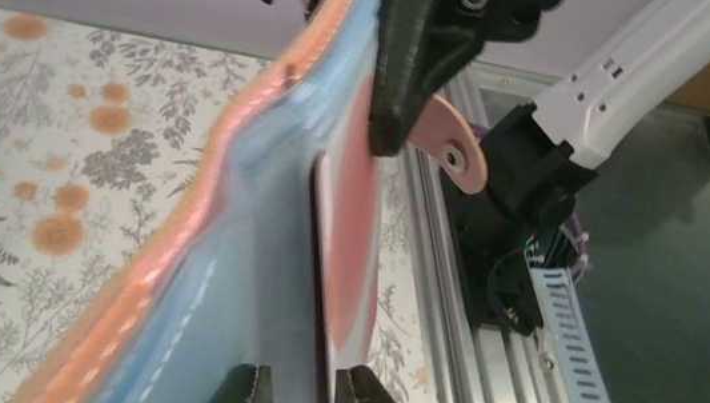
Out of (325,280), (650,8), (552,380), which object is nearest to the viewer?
(325,280)

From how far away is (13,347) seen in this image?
1.291 feet

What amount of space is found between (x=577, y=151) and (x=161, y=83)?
0.42 m

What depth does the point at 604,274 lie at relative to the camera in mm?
617

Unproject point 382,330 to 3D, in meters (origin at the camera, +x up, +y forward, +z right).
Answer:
(-0.109, 0.500, 0.022)

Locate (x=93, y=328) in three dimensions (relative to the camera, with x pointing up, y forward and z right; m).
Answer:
(-0.013, 0.058, -0.028)

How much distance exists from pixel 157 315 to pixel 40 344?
40.6cm

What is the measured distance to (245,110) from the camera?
7.9 centimetres

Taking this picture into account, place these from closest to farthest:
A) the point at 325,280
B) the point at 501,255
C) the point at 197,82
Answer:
the point at 325,280
the point at 501,255
the point at 197,82

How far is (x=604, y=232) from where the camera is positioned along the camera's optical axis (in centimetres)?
65.7

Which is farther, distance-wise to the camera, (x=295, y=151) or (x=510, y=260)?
(x=510, y=260)

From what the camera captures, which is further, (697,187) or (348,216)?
(697,187)

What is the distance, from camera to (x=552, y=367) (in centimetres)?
52.1

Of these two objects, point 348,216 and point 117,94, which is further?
point 117,94

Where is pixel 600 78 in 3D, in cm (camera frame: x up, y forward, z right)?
(9.2, 44.7, 18.1)

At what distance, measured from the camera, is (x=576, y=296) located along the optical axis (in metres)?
0.59

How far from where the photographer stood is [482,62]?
0.82 meters

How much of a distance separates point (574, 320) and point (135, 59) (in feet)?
1.74

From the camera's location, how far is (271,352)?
0.320ft

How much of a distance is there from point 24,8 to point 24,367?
1.690ft

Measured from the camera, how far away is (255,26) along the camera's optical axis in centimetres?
74.7

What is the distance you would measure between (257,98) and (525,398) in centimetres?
47.7

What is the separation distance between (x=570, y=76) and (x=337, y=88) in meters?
0.42
